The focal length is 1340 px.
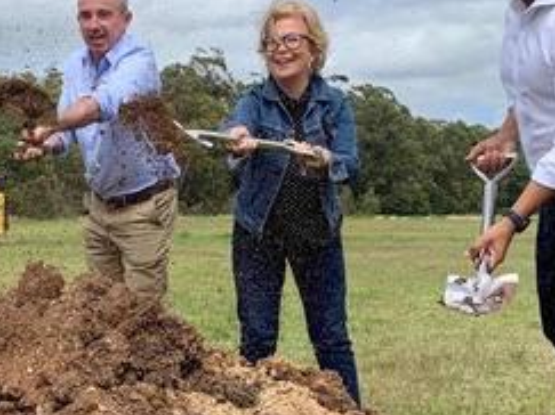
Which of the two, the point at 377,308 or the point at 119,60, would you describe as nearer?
the point at 119,60

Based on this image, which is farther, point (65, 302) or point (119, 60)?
point (119, 60)

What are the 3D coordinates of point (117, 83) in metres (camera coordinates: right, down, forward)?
(-0.70, -0.54, 5.79)

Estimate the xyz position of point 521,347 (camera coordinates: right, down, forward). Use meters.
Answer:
(1.97, 1.14, 11.28)

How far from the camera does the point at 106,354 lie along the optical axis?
4131mm

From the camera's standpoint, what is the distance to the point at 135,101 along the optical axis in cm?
577

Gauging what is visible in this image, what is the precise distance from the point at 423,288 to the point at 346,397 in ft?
43.1

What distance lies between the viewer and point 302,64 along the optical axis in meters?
5.89

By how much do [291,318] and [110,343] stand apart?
9181 mm

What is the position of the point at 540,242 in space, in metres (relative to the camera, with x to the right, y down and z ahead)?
(0.96, 0.13, 5.09)

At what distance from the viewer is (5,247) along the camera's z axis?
8.03m

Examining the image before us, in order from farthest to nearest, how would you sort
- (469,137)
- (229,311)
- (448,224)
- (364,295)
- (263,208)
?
(469,137) > (448,224) > (364,295) > (229,311) > (263,208)

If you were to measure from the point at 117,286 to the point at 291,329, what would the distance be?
774cm

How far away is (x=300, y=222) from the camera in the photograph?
5915mm

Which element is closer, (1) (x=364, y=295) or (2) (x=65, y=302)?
(2) (x=65, y=302)

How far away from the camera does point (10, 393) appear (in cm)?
400

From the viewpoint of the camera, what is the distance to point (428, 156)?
70.2 meters

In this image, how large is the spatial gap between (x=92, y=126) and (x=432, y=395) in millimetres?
3675

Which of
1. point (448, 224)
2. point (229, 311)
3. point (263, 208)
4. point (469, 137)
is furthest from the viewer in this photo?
point (469, 137)

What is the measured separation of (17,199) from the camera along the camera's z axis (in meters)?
8.84

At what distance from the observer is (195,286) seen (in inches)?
685

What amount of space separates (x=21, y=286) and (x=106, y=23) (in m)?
1.69

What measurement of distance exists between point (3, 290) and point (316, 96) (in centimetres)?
182
